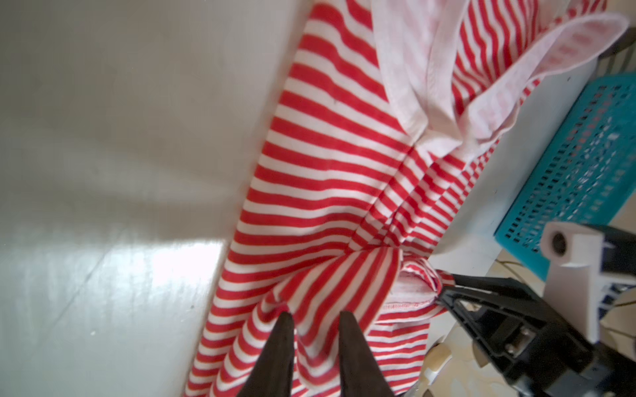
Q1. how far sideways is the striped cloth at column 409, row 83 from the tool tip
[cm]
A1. To line the gripper up with the striped cloth at column 409, row 83, it needs to move 4.4 cm right.

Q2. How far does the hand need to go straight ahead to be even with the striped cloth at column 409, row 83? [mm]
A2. The approach depth from the fingertips to the striped cloth at column 409, row 83 is about 52 mm.

